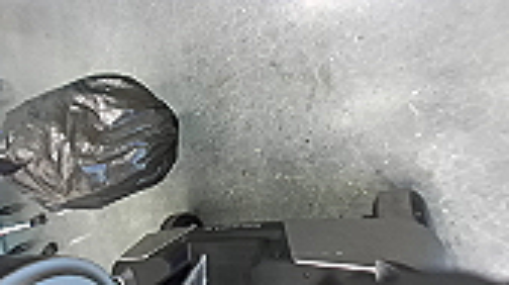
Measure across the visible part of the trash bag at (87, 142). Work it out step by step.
Real span ≈ 23.2 cm
Edges: (63, 84), (112, 199)
Apparent span = sqrt((112 - 63)^2 + (199 - 84)^2) = 125 px
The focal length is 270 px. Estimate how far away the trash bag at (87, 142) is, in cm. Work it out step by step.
Depth = focal length * real span / apparent span = 270 * 23.2 / 125 = 50.1 cm
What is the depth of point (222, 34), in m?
0.69
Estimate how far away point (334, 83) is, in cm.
56.9
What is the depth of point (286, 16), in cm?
60.1
